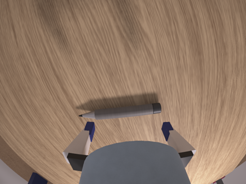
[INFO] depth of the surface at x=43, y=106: 196 millimeters
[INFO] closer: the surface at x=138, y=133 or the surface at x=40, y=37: the surface at x=40, y=37
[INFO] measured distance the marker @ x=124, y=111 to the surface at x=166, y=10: 162 millimeters
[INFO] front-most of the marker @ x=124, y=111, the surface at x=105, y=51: the surface at x=105, y=51
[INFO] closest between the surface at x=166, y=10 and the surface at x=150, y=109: the surface at x=166, y=10
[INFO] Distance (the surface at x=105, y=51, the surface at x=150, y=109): 108 millimeters
